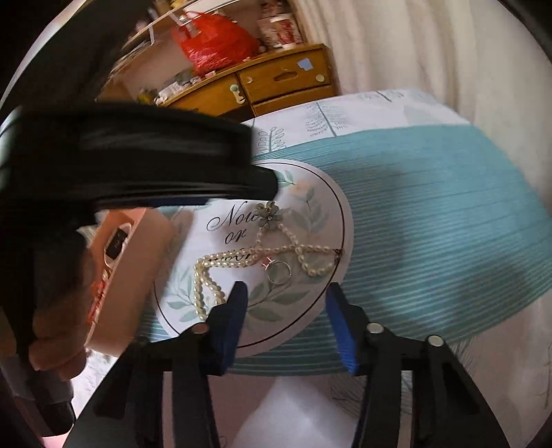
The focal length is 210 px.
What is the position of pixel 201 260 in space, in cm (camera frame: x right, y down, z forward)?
(-7.1, 2.1, 16.9)

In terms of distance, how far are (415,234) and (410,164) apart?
81 mm

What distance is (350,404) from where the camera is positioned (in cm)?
8.7

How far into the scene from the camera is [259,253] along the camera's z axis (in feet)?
0.532

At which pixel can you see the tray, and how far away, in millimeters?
(135,275), 161 millimeters

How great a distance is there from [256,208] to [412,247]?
135mm

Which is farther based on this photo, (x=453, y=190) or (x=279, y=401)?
(x=453, y=190)

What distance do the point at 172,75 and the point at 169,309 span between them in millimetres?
1458

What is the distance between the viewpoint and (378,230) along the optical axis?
14.3cm

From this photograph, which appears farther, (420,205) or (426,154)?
(426,154)

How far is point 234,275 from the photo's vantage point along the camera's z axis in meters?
0.158

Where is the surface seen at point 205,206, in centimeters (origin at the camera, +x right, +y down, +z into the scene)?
(-8.8, -3.3, 22.0)

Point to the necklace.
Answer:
[235,262]

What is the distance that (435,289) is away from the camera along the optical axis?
0.351 ft

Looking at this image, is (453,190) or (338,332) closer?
(338,332)

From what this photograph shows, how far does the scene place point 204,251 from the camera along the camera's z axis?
0.597ft

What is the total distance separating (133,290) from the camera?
0.515 ft

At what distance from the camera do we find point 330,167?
0.196 m

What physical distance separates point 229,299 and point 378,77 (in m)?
0.578
